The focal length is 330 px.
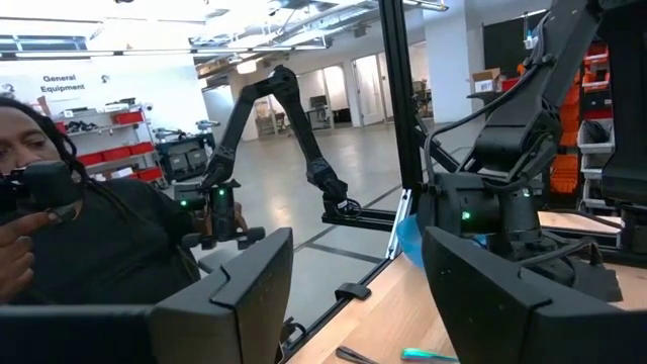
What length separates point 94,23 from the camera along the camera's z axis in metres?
4.164

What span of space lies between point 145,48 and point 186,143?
1.441m

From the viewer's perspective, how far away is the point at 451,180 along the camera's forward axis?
0.339 m

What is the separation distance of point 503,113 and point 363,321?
339mm

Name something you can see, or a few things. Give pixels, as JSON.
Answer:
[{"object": "person", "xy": [70, 233]}]

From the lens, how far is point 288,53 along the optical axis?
5.457 m

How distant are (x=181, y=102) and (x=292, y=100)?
184.90 inches

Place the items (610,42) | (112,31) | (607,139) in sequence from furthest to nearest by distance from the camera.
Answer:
1. (112,31)
2. (607,139)
3. (610,42)

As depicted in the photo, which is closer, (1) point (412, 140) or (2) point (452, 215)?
(2) point (452, 215)

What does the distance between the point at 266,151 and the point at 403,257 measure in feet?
16.823

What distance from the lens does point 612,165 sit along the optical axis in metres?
0.464

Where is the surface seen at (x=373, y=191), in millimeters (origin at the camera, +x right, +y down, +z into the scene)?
(493, 87, 3332)

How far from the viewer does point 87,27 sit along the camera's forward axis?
13.514 feet

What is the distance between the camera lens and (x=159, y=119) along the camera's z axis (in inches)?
182.48

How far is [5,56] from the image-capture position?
3.722m

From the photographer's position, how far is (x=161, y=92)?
467.6cm

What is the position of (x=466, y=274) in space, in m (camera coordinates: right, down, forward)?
(0.034, 0.022, 0.078)

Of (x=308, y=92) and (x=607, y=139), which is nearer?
(x=607, y=139)
